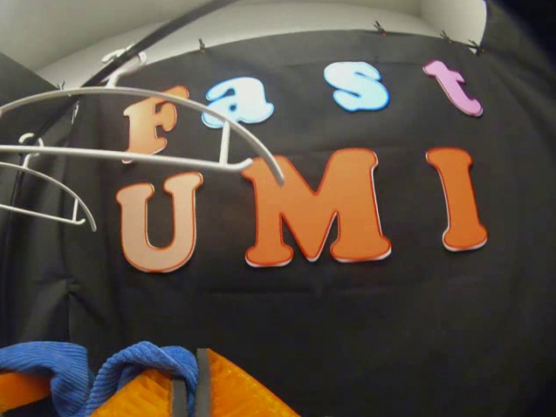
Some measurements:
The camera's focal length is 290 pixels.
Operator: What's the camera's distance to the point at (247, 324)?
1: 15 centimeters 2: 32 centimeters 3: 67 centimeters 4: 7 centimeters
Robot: 3
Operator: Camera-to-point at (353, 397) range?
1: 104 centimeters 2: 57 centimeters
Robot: 2
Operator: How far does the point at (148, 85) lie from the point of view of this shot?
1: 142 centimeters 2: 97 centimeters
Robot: 2
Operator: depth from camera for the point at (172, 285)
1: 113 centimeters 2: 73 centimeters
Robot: 2
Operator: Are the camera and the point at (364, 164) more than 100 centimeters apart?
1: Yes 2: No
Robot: 2
